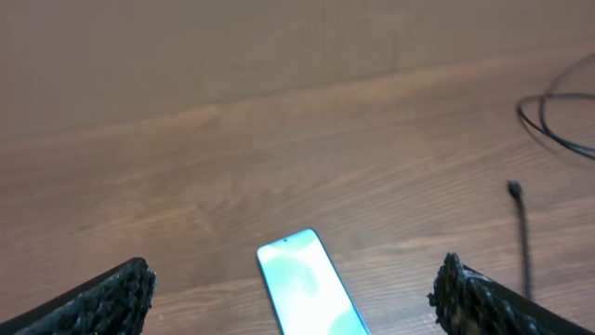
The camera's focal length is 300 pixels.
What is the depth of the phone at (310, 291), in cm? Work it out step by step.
Actual span ≈ 7.4 cm
Edges: (273, 307), (340, 280)
Span in the image = √((340 - 273)² + (307 - 280)²) = 72 px
Distance = focal length · actual span / span in the image = 300 · 7.4 / 72 = 30.8 cm
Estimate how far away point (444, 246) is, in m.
0.34
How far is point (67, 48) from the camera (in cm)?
49.0
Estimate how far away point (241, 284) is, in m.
0.33
